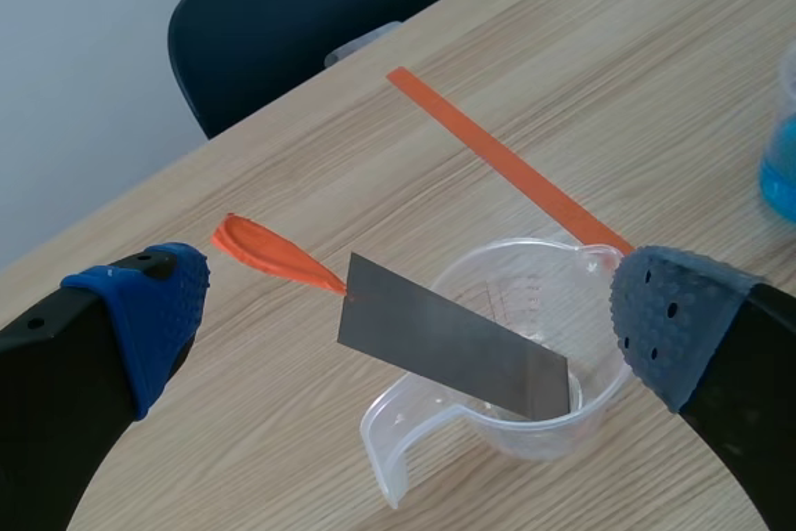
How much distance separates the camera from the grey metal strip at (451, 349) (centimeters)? Estimated at 25.2 centimeters.
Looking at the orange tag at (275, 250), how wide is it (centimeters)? About 1.6 centimeters across.
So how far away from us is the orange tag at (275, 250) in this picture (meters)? 0.222 meters or so.
